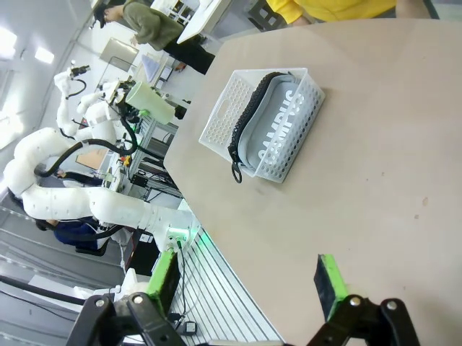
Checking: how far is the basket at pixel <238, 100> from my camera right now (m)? About 0.674m from the camera.
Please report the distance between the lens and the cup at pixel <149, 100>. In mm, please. It's roughly 812mm from the lens.
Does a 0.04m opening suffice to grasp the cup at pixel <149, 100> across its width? no
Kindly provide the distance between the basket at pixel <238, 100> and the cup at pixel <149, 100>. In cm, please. My estimate is 32.8cm.
